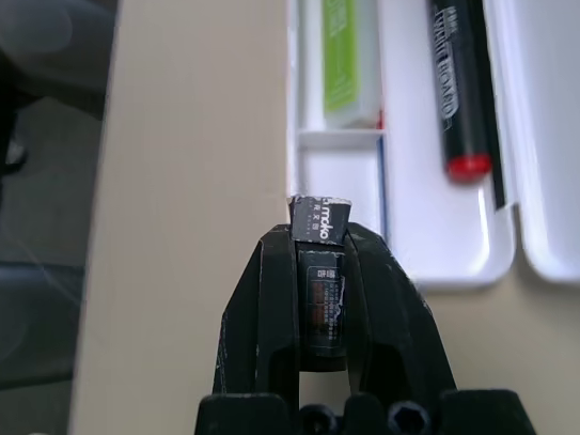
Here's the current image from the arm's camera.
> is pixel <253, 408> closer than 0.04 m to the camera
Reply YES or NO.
NO
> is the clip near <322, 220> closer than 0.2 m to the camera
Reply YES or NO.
YES
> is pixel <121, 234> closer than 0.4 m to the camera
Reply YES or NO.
YES
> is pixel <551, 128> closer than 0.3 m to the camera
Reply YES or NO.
YES
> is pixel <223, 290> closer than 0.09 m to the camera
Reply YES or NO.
NO
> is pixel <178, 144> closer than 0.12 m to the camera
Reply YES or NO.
NO
